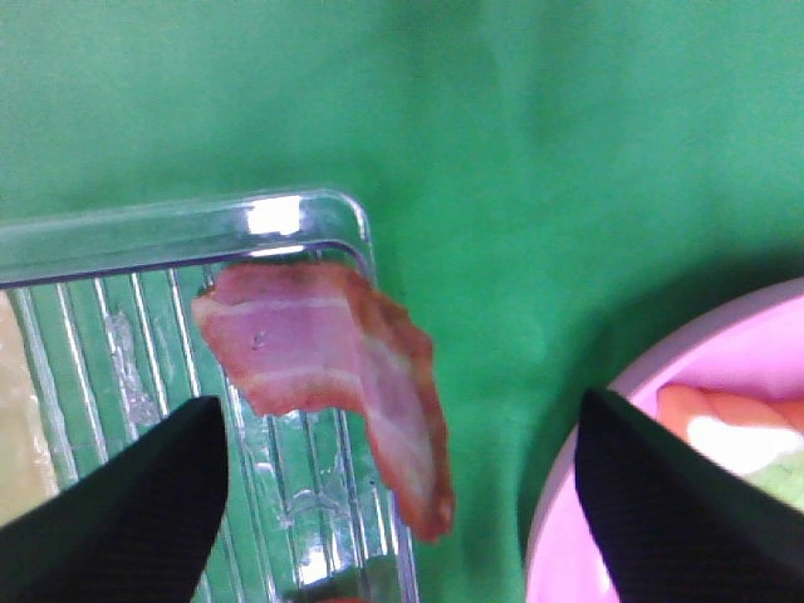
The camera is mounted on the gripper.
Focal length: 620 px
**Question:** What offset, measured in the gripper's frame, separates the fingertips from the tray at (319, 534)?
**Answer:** Left: 2.6 cm, down: 8.7 cm and forward: 6.7 cm.

